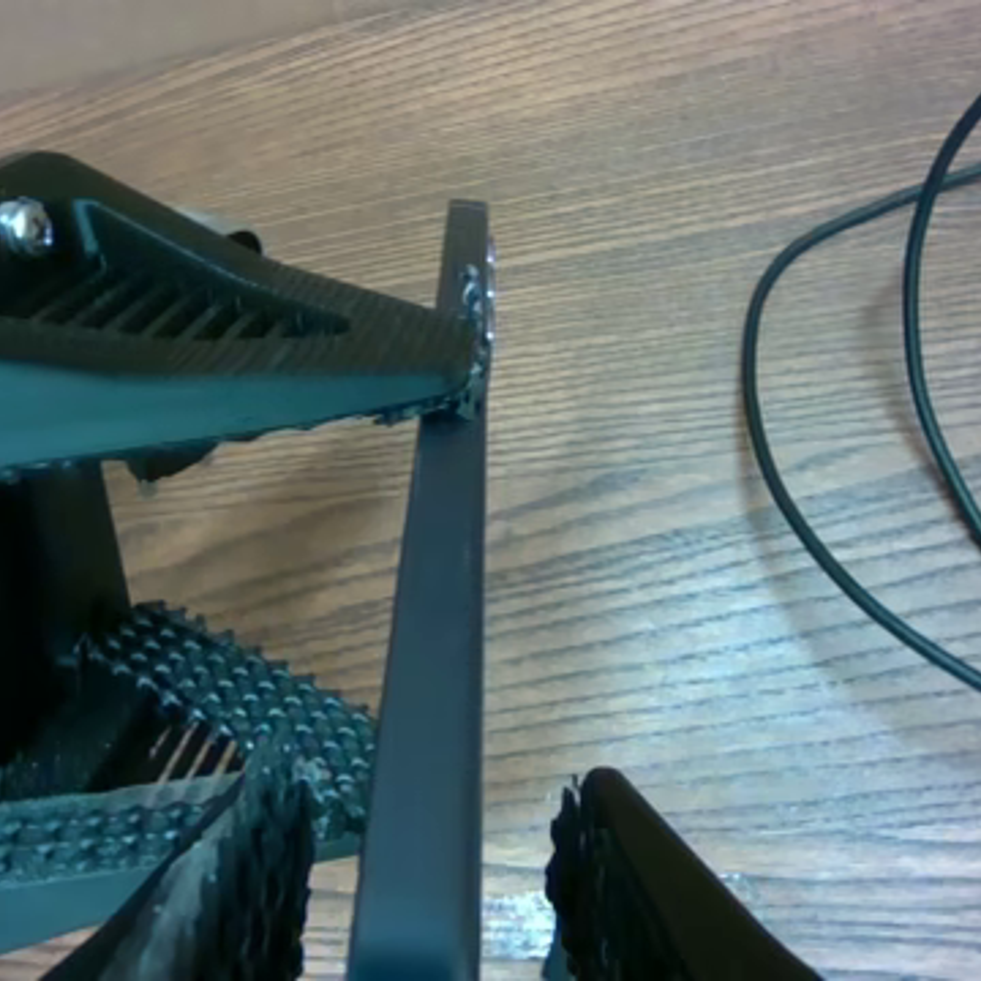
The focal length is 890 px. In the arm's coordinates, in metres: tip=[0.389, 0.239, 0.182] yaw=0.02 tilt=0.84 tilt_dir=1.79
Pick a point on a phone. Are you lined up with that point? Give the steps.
Phone: pixel (429, 600)
Where the gripper would land if it went straight down: (453, 812)
Offset right in the image ~ 0.001 m
Offset up in the image ~ 0.018 m
Image right, in the arm's axes = (cos(yaw), sin(yaw)) = (cos(0.02), sin(0.02)) = (1.000, 0.020)
Image up, in the arm's axes = (-sin(yaw), cos(yaw)) = (-0.020, 1.000)
Move = offset right * image right + offset up * image up = 0.001 * (1.000, 0.020) + 0.018 * (-0.020, 1.000) = (0.001, 0.018) m
Target = tip + move = (0.389, 0.239) + (0.001, 0.018) = (0.390, 0.257) m
Length of the move = sqrt(0.001**2 + 0.018**2) = 0.018 m
Lined up (within 0.02 m)? 0.018 < 0.02, so yes
